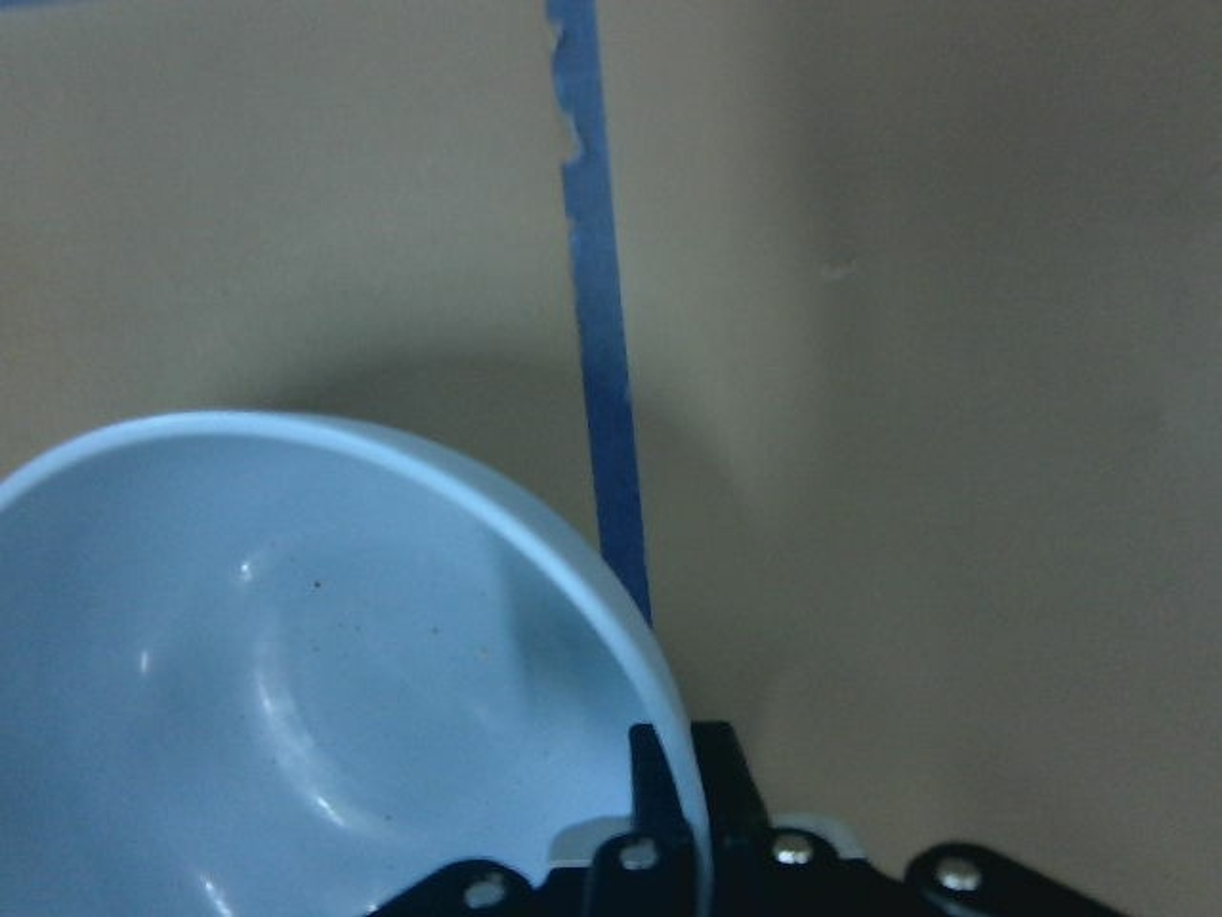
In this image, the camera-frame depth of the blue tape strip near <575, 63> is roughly 163 mm.
